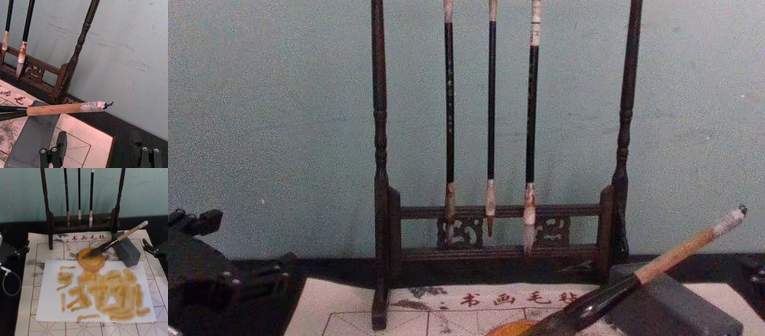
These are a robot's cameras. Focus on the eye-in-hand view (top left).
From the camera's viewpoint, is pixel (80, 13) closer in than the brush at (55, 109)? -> No.
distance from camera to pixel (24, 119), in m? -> ~0.316 m.
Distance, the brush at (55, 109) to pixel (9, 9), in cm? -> ~20.4 cm.
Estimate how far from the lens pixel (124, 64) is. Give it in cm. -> ~39.0 cm.
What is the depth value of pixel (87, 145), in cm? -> ~31.3 cm.
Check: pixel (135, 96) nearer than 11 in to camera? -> No.
